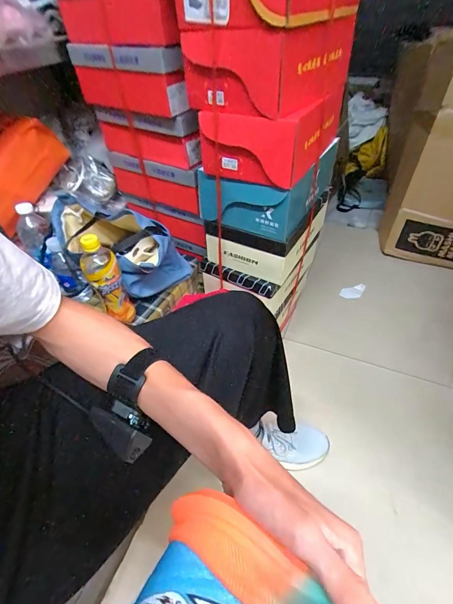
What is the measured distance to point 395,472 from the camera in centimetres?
76.9

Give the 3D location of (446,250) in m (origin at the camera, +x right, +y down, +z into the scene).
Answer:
(0.821, -0.190, 1.144)

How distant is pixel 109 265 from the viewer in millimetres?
601

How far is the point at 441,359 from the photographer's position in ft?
3.531

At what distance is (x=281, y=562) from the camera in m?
0.198

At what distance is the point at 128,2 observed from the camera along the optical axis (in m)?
0.575

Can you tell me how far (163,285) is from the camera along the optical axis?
0.771m

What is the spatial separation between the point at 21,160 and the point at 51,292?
2.171 ft

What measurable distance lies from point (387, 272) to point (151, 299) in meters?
1.065

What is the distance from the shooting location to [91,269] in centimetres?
59.8

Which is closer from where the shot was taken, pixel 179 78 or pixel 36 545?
pixel 36 545

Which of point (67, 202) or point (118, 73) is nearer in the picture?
point (118, 73)

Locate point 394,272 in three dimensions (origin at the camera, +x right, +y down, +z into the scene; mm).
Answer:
(723, -126, 1319)

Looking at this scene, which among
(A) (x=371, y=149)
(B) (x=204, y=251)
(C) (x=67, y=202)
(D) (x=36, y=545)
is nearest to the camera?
(D) (x=36, y=545)

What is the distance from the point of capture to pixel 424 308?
1.247 meters

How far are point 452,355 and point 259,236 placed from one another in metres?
0.854

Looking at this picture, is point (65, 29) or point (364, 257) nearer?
point (65, 29)

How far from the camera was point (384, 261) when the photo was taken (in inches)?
52.75

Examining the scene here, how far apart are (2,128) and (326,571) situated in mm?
1026

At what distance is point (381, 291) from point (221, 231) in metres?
0.933

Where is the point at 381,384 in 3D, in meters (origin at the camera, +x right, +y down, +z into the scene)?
(0.461, 0.246, 0.914)

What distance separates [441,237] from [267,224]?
854 millimetres

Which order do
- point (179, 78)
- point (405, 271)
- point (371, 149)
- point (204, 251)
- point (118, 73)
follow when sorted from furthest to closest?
point (371, 149) → point (405, 271) → point (204, 251) → point (118, 73) → point (179, 78)
